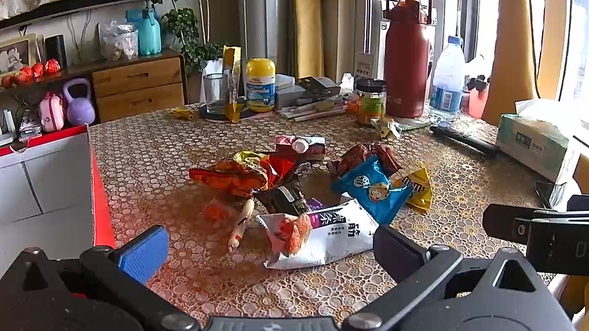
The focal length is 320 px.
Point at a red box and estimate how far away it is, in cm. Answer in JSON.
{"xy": [3, 201], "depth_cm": 30.5}
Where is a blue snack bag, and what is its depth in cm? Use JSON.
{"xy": [365, 182], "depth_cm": 34.9}
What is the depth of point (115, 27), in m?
1.452
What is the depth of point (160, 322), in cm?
6.0
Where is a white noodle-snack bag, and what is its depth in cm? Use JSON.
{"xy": [342, 232], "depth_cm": 28.2}
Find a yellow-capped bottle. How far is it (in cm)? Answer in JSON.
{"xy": [259, 82], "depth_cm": 63.8}
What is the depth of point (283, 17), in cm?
169.4
